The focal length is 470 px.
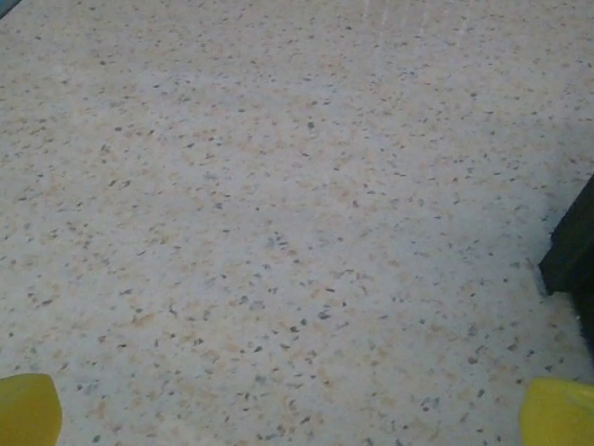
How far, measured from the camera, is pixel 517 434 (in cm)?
14.7

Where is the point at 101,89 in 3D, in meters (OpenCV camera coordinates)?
(-0.111, -0.076, 0.262)

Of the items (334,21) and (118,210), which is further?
(334,21)

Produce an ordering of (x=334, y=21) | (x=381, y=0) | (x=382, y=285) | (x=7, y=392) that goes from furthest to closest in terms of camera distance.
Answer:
(x=381, y=0), (x=334, y=21), (x=382, y=285), (x=7, y=392)

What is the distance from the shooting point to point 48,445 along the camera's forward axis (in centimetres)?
9.0

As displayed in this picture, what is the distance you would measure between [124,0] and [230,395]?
30.1 cm

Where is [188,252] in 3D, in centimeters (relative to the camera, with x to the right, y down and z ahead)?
(-4.4, 1.2, 19.0)

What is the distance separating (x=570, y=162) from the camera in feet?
0.751

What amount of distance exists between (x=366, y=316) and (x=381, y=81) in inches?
6.03

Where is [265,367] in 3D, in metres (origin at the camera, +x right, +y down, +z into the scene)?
(-0.011, 0.049, 0.159)

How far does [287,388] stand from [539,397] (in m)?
0.085

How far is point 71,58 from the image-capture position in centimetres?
28.4

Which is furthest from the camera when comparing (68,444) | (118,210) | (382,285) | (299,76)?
(299,76)

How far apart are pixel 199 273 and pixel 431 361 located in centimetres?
9.2

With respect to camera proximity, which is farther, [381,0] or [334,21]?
[381,0]

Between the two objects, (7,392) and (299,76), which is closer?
(7,392)

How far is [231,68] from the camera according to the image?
278 mm

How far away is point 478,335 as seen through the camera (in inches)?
6.63

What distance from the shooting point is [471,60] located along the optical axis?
0.287 m

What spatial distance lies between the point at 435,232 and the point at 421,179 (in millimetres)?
32

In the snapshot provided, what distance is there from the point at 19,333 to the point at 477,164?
8.18 inches

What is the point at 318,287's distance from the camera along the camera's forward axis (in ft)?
0.591

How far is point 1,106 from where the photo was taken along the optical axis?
0.827 ft
